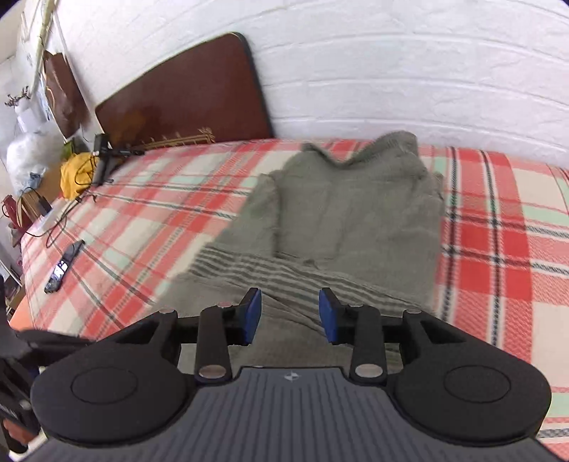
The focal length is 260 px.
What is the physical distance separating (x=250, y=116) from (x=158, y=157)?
0.34 metres

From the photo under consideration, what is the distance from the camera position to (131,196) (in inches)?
21.26

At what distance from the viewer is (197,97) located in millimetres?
550

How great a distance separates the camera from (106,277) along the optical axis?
34.4 centimetres

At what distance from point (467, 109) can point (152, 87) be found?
2.429 feet

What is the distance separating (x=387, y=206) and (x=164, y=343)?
0.26 metres

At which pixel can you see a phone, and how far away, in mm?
(64, 266), 411 mm

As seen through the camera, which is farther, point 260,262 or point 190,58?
point 190,58

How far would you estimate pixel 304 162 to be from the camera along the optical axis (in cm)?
35.2

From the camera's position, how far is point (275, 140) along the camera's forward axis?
1.681 feet

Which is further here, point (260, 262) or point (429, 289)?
point (260, 262)

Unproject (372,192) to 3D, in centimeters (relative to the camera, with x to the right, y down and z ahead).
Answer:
(9.4, -4.2, 29.6)

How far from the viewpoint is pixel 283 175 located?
345mm

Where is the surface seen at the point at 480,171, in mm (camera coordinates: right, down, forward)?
(252, -76, 284)

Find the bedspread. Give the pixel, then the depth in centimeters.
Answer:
(497, 249), 20.7 centimeters

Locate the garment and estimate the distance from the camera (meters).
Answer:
[348, 213], 0.289 meters

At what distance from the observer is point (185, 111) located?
59.8cm

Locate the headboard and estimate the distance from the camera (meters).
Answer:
(185,100), 0.570 meters

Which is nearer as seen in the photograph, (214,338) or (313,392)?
(313,392)

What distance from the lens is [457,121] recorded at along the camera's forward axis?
349mm

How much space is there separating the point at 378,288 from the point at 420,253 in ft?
0.16
